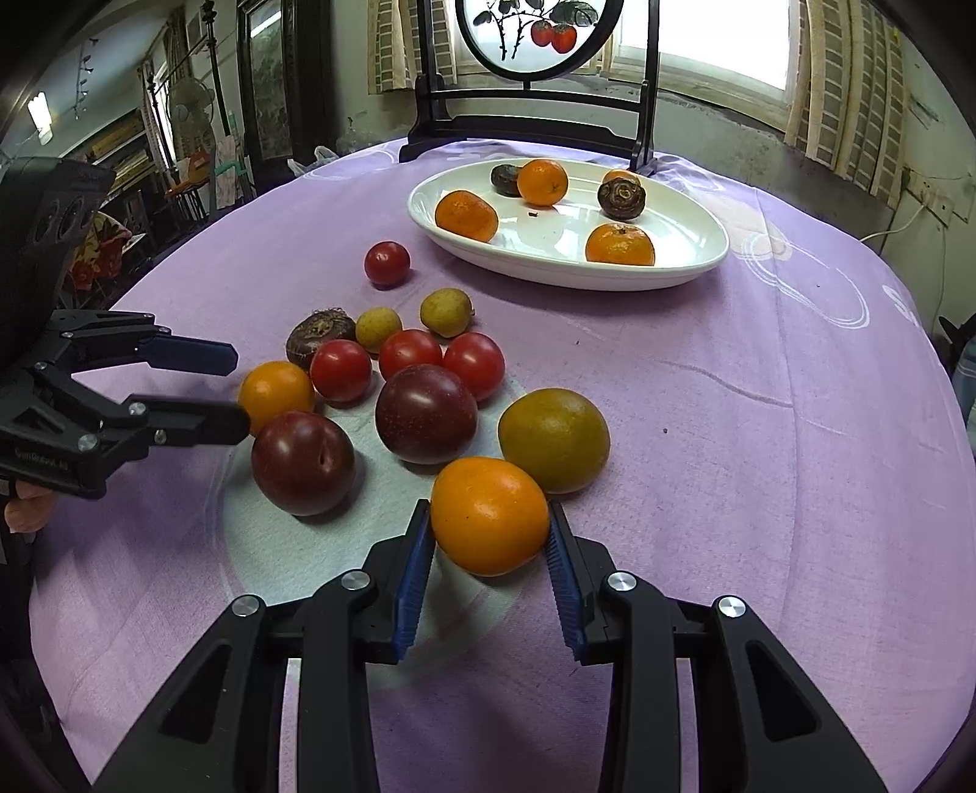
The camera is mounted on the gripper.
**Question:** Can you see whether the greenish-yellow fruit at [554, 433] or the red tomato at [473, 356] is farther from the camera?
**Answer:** Seen from the camera, of the greenish-yellow fruit at [554, 433] and the red tomato at [473, 356] the further one is the red tomato.

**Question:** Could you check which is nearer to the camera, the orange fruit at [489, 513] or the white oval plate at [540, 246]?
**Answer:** Weighing the orange fruit at [489, 513] against the white oval plate at [540, 246] for camera distance, the nearer is the orange fruit.

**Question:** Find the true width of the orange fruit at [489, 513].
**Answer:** To fit around the orange fruit at [489, 513], the fingers should spread 3 cm.

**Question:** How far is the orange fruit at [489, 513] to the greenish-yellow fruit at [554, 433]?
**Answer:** From the orange fruit at [489, 513] to the greenish-yellow fruit at [554, 433] it is 4 cm.

